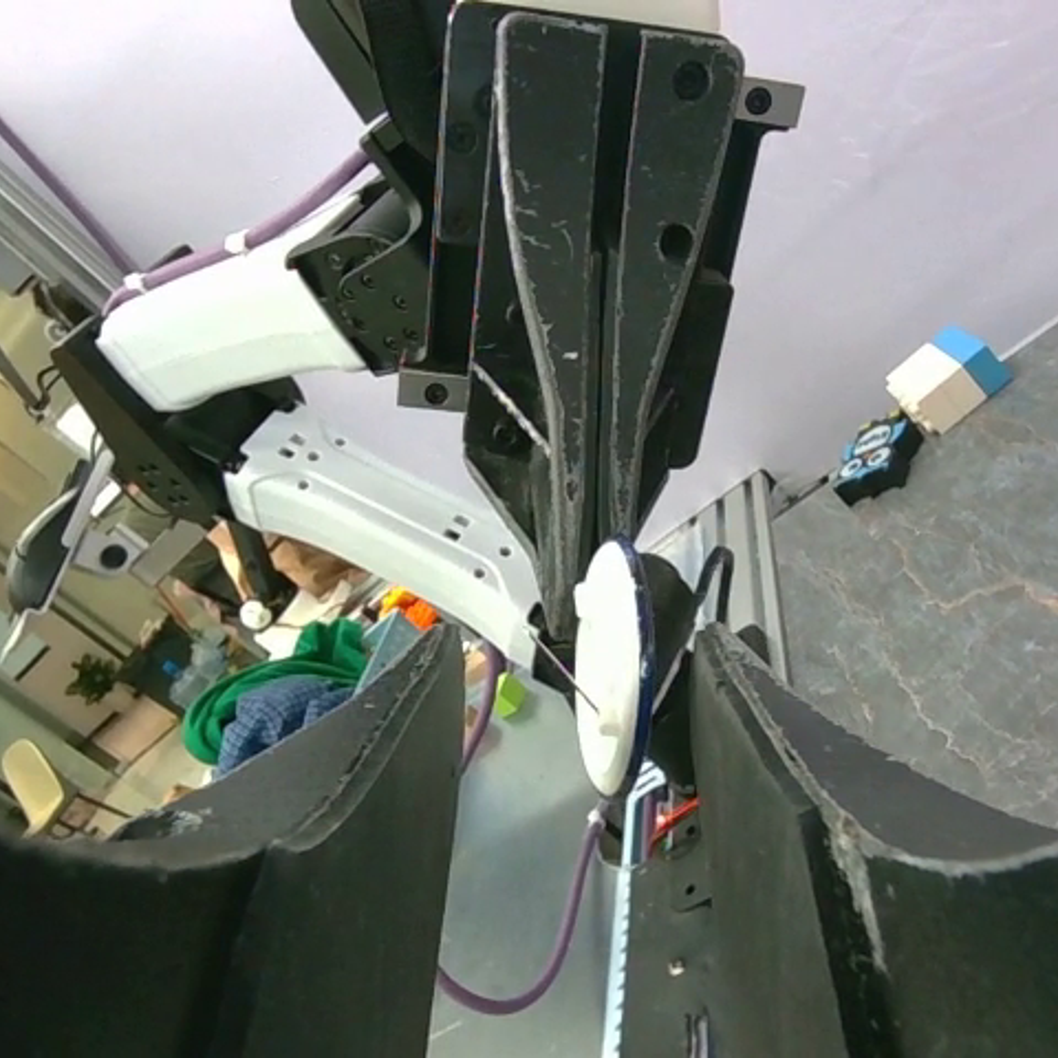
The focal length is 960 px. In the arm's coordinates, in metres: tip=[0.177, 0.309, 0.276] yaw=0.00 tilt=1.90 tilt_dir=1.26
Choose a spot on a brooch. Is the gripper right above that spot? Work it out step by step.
Brooch: pixel (609, 664)
Spot straight below the gripper: (606, 668)
Offset right in the image ≈ -0.001 m
Offset up in the image ≈ 0.003 m
Image right, in the arm's axes = (cos(yaw), sin(yaw)) = (cos(0.00), sin(0.00)) = (1.000, 0.000)
Image up, in the arm's axes = (-sin(yaw), cos(yaw)) = (0.000, 1.000)
Move = offset right * image right + offset up * image up = -0.001 * (1.000, 0.000) + 0.003 * (0.000, 1.000) = (-0.001, 0.003) m
Goal = tip + move = (0.177, 0.309) + (-0.001, 0.003) = (0.176, 0.312) m
Length of the move = sqrt((-0.001)^2 + 0.003^2) = 0.003 m
Lined up (within 0.02 m)? 0.003 < 0.02, so yes
